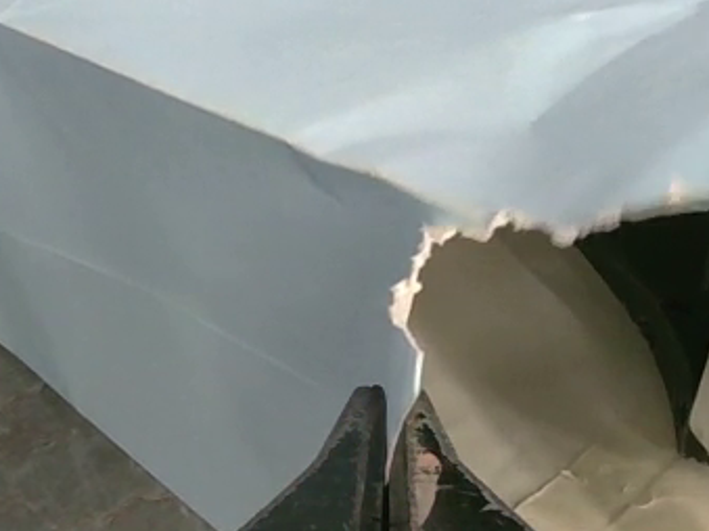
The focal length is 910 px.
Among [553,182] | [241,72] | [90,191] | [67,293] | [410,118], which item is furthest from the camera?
[67,293]

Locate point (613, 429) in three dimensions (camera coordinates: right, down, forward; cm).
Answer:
(6.7, 4.3, 23.0)

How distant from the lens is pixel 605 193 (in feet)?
0.378

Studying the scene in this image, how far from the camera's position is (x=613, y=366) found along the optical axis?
23.9cm

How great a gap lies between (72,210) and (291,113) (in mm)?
81

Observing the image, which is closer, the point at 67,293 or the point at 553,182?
the point at 553,182

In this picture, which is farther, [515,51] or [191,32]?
[191,32]

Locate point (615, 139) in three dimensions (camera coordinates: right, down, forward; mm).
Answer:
(37, -18, 127)

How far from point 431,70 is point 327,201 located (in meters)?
0.034

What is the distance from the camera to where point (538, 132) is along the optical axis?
0.434 feet

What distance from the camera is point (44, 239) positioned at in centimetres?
22.7

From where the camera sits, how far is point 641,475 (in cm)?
21.9

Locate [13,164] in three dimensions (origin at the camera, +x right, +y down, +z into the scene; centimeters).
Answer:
(-8.1, -2.4, 22.0)

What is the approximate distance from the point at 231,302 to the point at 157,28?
58 mm

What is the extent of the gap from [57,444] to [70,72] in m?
0.177

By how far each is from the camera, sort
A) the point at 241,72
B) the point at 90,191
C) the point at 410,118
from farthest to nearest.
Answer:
the point at 90,191
the point at 241,72
the point at 410,118

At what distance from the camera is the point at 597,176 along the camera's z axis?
119 mm

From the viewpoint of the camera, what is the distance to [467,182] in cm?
12.2

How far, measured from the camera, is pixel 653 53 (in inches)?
5.88

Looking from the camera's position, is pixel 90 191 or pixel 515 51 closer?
pixel 515 51

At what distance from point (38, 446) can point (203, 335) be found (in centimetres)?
16.0

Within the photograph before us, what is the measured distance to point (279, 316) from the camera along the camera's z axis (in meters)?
0.160
